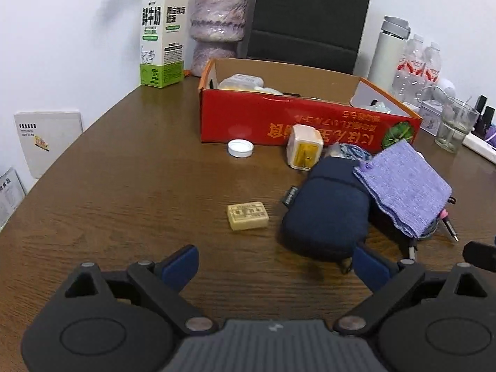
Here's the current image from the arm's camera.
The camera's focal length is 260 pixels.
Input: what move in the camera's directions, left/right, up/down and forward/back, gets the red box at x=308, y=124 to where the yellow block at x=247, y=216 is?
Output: Left by 6.4 centimeters; down by 10.2 centimeters; back by 11.1 centimeters
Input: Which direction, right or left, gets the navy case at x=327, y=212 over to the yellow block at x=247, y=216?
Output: Left
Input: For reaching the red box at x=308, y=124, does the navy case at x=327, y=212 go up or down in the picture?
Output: Up
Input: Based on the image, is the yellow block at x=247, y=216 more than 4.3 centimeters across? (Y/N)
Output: N
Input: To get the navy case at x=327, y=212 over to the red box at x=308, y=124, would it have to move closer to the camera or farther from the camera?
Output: Farther
